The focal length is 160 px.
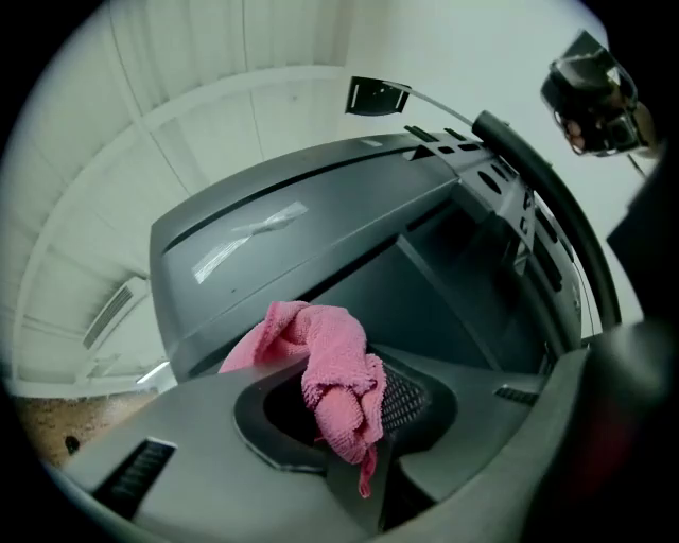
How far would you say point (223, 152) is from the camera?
3.115ft

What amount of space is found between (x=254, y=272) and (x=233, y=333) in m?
0.056

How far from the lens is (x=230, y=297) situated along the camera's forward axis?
124 millimetres

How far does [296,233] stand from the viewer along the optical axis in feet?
0.518

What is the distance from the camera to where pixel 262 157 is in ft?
4.032

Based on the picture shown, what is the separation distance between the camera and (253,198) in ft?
0.579

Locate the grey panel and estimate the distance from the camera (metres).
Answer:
[349,223], 0.170 metres

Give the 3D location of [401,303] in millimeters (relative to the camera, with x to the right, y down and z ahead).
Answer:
(56, 31, 141)

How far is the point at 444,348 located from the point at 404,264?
0.297ft

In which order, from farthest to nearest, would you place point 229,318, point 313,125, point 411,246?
point 313,125
point 411,246
point 229,318

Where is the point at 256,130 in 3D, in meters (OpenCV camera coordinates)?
(-0.696, -1.153, 0.984)

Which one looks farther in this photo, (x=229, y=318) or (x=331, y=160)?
(x=331, y=160)

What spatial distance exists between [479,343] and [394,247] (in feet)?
0.451

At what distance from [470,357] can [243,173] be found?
1.268 ft

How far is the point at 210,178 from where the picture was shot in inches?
41.00

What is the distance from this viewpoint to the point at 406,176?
8.77 inches

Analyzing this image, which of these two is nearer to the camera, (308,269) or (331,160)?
(308,269)

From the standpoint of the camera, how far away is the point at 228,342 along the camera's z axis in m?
0.105

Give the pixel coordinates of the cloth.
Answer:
[331, 371]
